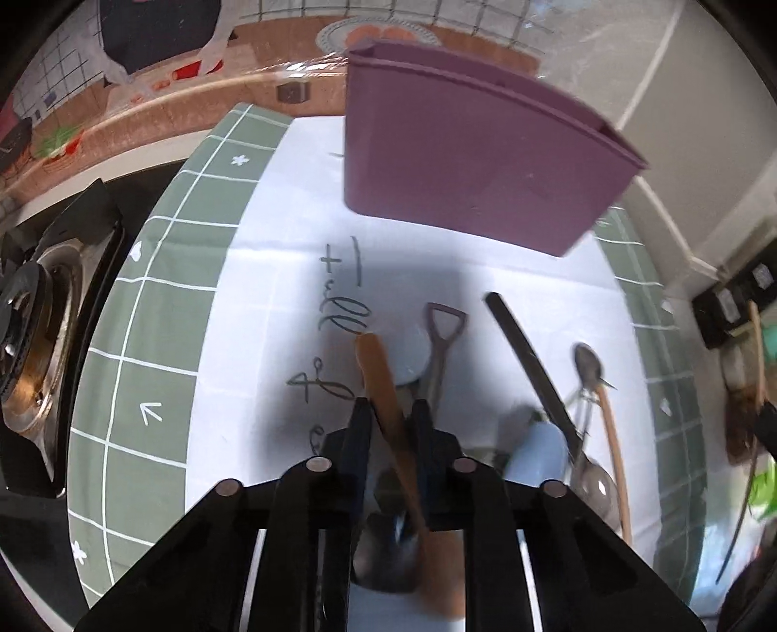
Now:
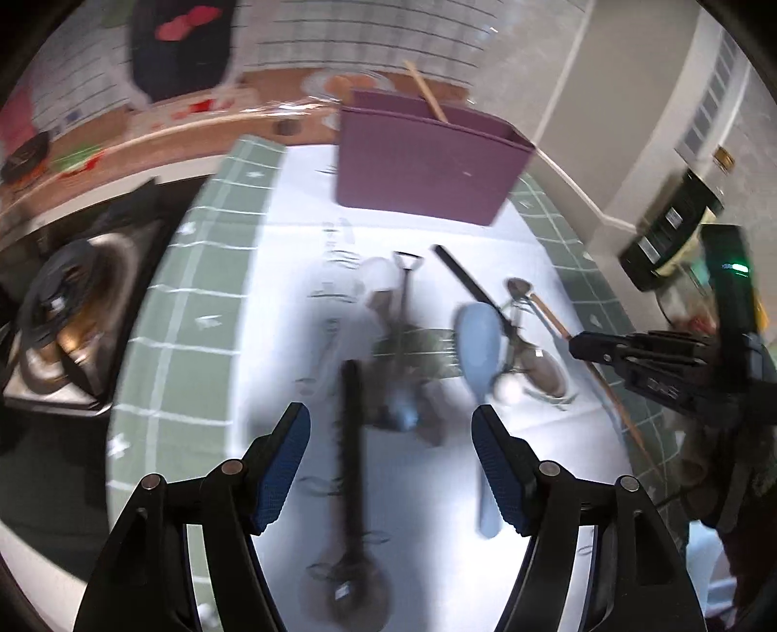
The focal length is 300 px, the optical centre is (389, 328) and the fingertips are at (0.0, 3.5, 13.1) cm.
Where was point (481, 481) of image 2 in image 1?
out of view
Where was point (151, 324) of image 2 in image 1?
[86, 407]
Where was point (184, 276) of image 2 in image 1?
[122, 334]
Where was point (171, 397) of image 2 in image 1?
[114, 514]
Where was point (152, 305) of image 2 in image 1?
[86, 378]
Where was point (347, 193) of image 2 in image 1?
[360, 192]
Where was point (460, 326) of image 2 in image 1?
[513, 446]
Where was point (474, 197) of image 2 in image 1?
[550, 218]
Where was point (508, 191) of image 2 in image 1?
[599, 216]
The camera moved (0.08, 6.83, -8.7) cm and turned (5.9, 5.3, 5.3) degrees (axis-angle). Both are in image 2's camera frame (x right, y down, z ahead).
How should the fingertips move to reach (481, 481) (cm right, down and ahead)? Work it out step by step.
In image 1: out of view, so can't triangulate
Depth ~ 16.1 cm
Right of the camera ~ 5.7 cm
Down from the camera ~ 9.4 cm
Offset = (right, down, depth) - fingertips = (5.7, 9.4, 16.1) - (0.0, 3.5, 13.1) = (5.7, 5.9, 3.0) cm
Would the fingertips close on that exact spot? no
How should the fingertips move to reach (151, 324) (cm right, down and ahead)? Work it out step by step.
In image 1: (86, 407)
Lens distortion: too large to triangulate
Depth ~ 15.8 cm
Right of the camera ~ -16.4 cm
Down from the camera ~ -0.3 cm
Offset = (right, down, depth) - fingertips = (-16.4, -0.3, 15.8) - (0.0, 3.5, 13.1) = (-16.4, -3.8, 2.7) cm
Would the fingertips close on that exact spot? no
